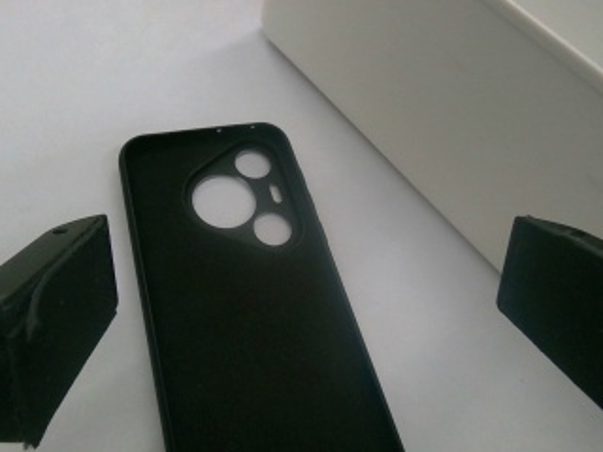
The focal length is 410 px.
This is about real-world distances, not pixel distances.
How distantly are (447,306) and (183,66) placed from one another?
0.180m

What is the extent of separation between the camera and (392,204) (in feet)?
0.674

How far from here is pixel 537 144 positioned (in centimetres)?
15.3

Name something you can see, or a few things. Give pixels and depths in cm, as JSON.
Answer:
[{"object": "black phone case", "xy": [242, 311], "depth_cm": 15.9}]

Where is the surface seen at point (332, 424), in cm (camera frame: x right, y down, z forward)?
(1.1, 7.1, 14.7)

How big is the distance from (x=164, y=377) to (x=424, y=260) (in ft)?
0.406

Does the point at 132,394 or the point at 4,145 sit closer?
the point at 132,394

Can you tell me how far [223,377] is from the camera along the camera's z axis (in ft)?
0.476

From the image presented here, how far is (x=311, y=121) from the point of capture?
219 mm

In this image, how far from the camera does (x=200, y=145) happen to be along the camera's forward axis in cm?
19.2

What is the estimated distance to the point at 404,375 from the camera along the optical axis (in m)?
0.165

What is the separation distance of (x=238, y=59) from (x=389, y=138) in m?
0.098

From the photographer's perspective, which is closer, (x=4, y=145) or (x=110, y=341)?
(x=110, y=341)

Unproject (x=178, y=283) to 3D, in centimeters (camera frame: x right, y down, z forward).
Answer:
(-4.9, 2.3, 15.8)

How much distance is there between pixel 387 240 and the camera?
0.637 ft

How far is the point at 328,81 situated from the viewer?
21.6 cm

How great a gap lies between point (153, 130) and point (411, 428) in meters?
0.169

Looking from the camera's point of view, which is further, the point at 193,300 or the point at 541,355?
the point at 541,355
